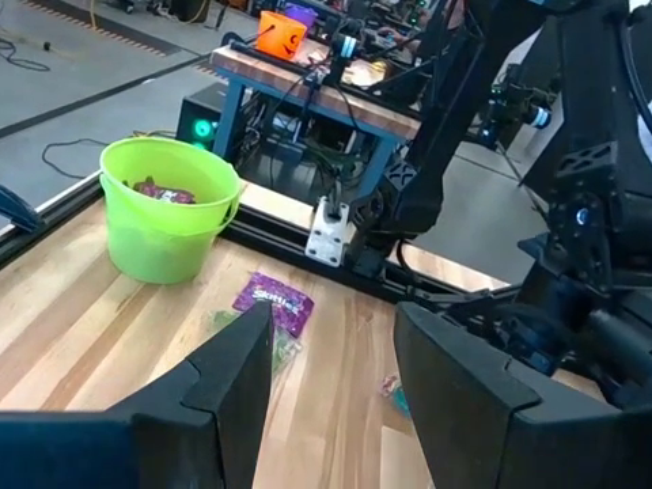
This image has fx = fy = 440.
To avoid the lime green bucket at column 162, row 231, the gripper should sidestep right.
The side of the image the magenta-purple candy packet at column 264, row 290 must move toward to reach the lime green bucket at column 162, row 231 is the left.
